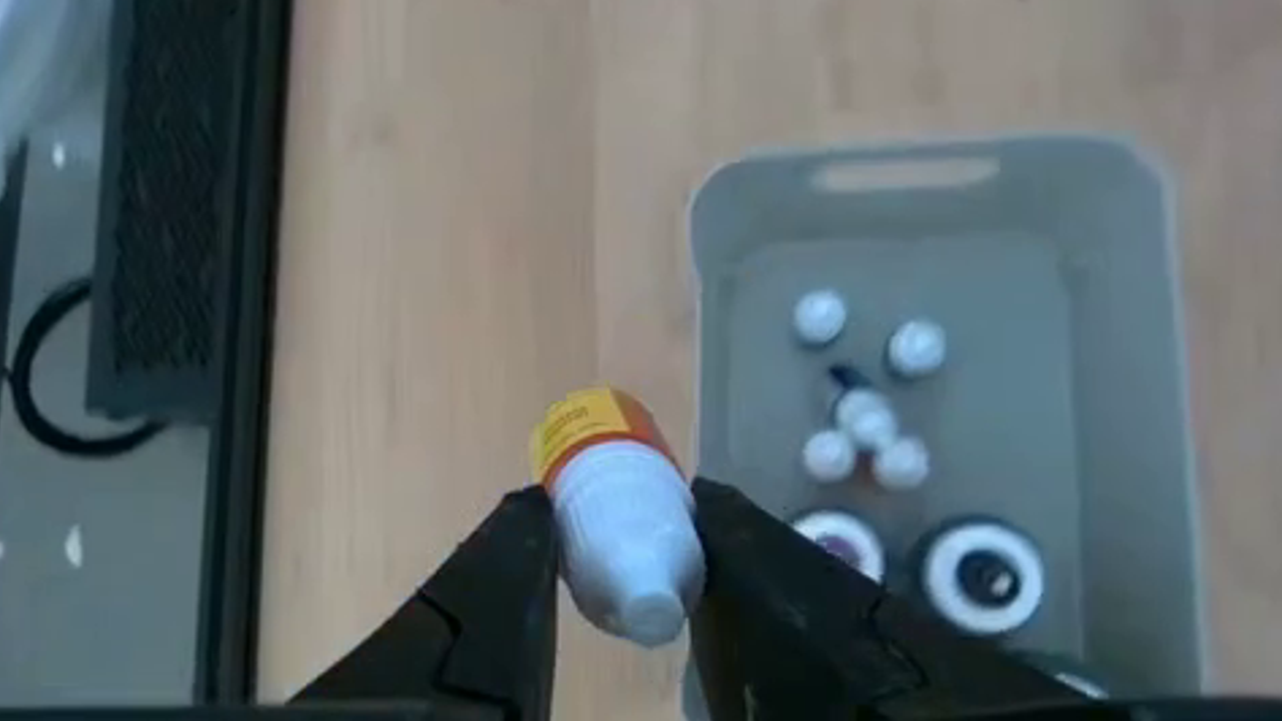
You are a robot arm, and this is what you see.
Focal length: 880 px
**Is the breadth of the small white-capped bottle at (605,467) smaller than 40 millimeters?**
yes

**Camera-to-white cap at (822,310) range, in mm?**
331 millimeters

